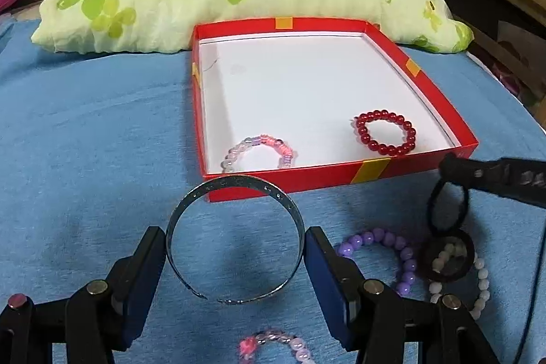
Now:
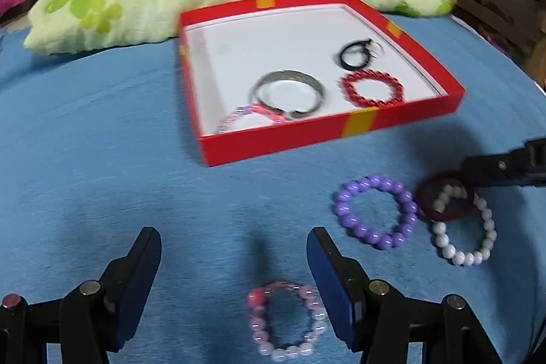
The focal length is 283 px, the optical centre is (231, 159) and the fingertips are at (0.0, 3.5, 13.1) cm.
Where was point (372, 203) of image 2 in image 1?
[374, 259]
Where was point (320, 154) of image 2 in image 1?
[327, 201]
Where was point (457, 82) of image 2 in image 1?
[470, 132]
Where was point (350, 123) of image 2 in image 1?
[360, 171]
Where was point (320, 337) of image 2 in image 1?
out of view
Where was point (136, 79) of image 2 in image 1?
[143, 93]
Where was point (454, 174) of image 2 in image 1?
[457, 233]
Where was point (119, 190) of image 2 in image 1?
[115, 216]
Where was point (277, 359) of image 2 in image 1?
out of view
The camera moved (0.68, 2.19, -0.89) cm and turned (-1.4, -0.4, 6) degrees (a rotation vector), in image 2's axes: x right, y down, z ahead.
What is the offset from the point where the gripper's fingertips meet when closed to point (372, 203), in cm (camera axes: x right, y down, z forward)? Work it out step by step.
In image 1: (374, 259)
Lens distortion: too large to triangulate
Depth by eye ~ 17.6 cm
Right of the camera ~ 9.7 cm
Down from the camera ~ 3.0 cm
From the fingertips = (right, down, depth) - fingertips = (9.7, 3.0, 17.6) - (0.0, 3.5, 13.1) = (9.7, -0.5, 4.5) cm
Between the fingers? no
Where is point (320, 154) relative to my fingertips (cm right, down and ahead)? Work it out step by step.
In image 1: (327, 201)
Lens distortion: small
Corrected for the turn = (327, 201) rotated by (1.4, 0.4, -6) degrees = (332, 184)
Parallax in y = 184 - 154 = 30 px
Pixels from centre = 184 - 159 = 25 px
Depth = (focal length * move down - pixels from centre * move ahead) / parallax = (283 * 2.19 - 25 * (-0.89)) / 30 = (619.77 - (-22.25)) / 30 = 642.02 / 30 = 21.4 cm
Right of the camera ~ 6.9 cm
Down from the camera ~ -0.4 cm
From the fingertips = (right, down, depth) - fingertips = (6.9, -0.4, 21.4) - (0.0, 3.5, 13.1) = (6.9, -3.9, 8.3) cm
Between the fingers? no
